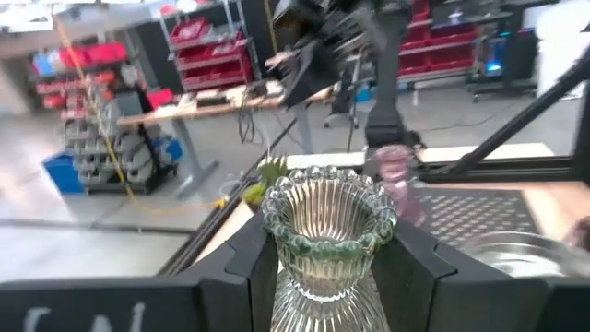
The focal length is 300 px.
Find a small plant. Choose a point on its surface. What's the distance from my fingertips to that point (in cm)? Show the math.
Where the fingertips would meet: at (325, 221), depth ≈ 11.0 cm
Small plant: at (273, 170), depth ≈ 63.5 cm
Ahead = object depth - fingertip depth = 63.5 - 11.0 = 52.5 cm
Right of the fingertips ≈ -6.2 cm
Down from the fingertips ≈ -1.7 cm
Total distance = √(ahead² + right² + down²) = √(52.5² + (-6.2)² + (-1.7)²) = 52.9 cm
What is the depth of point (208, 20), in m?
4.609
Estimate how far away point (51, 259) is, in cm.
223.4
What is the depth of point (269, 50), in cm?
472.8
